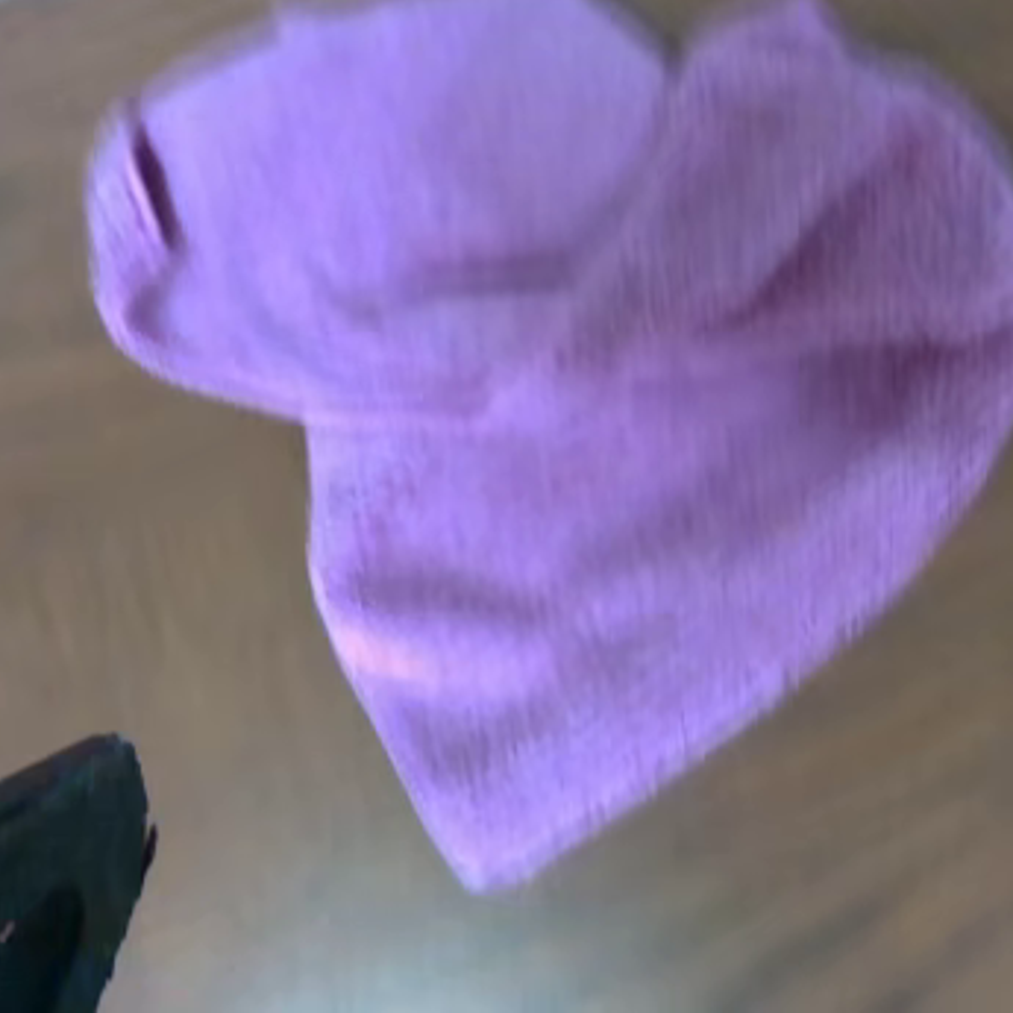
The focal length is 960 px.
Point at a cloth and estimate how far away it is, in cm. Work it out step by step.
Position in the image: (632, 295)
Opposite edges: (313, 497), (951, 88)
Size in the image = √((951 − 313)² + (497 − 88)²) = 758 px
True size ≈ 17.9 cm
Depth = focal length × true size ÷ size in the image = 960 × 17.9 ÷ 758 = 22.7 cm
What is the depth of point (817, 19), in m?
0.238
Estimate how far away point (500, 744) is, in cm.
22.3
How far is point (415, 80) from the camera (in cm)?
23.0
